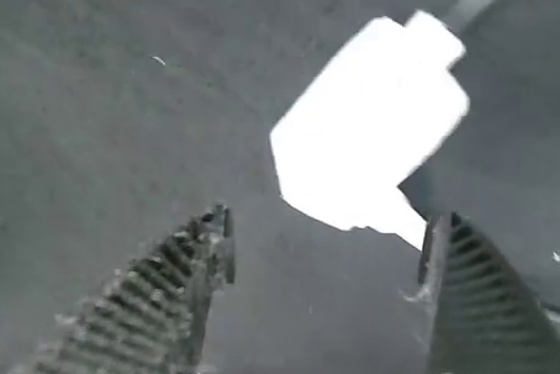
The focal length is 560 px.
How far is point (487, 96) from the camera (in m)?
0.16
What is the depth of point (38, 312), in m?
0.22
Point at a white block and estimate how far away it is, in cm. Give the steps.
Location: (364, 125)
Edges: (302, 93), (443, 141)
Apparent span = √((443 - 302)² + (141 - 93)²) = 149 px
True span ≈ 4.4 cm
Distance from the camera = focal length · true span / apparent span = 560 · 4.4 / 149 = 16.5 cm
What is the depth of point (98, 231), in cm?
19.2
